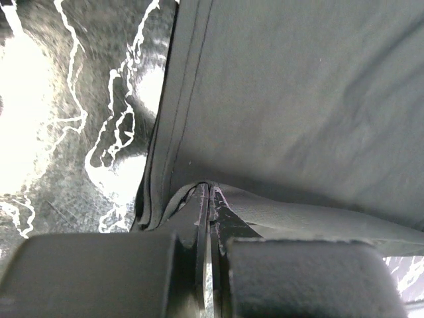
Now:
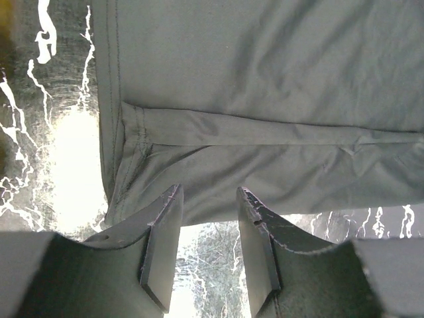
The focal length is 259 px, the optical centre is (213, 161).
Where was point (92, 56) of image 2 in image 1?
[157, 5]
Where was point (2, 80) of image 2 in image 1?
[9, 2]
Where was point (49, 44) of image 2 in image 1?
out of view
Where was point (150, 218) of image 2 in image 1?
on the gripper
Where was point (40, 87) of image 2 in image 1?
[69, 31]
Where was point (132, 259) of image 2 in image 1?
on the gripper
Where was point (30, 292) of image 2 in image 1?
on the gripper
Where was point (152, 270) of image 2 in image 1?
on the gripper
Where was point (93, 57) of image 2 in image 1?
[157, 7]
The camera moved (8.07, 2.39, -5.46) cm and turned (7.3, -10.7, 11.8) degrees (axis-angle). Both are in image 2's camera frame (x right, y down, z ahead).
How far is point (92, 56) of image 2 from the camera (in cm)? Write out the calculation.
Same point in image 1: (157, 5)
Lens distortion: small
With the camera's turn undone = (157, 5) rotated by (-7.3, 10.7, -11.8) degrees = (183, 59)
Shift in x = 183 − 92 = 91 px
Pixels from centre = 183 − 213 = -30 px
Depth = (focal length × move right − pixels from centre × move ahead) ÷ shift = (259 × 8.07 − (-30) × (-5.46)) ÷ 91 = (2090.13 − 163.8) ÷ 91 = 1926.33 ÷ 91 = 21.2 cm
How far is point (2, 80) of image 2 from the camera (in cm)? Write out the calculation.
Same point in image 1: (9, 2)
Lens distortion: small
With the camera's turn undone = (9, 2) rotated by (-7.3, 10.7, -11.8) degrees = (66, 92)
Shift in x = 66 − 2 = 64 px
Pixels from centre = 66 − 213 = -147 px
Depth = (focal length × move right − pixels from centre × move ahead) ÷ shift = (259 × 8.07 − (-147) × (-5.46)) ÷ 64 = (2090.13 − 802.62) ÷ 64 = 1287.51 ÷ 64 = 20.1 cm
